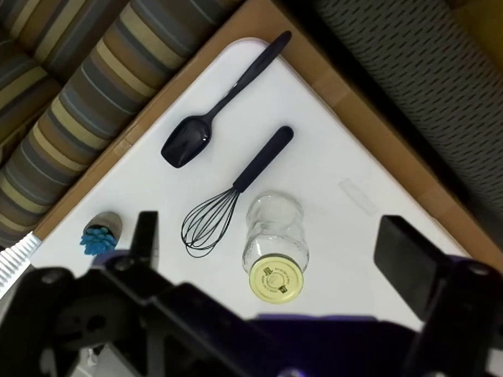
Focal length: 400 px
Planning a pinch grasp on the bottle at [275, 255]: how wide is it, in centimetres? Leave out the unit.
8
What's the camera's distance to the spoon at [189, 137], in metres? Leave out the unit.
0.61
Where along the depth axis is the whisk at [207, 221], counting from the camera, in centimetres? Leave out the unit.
69
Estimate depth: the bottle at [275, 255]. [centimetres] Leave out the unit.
51
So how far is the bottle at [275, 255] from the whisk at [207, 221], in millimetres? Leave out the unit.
200
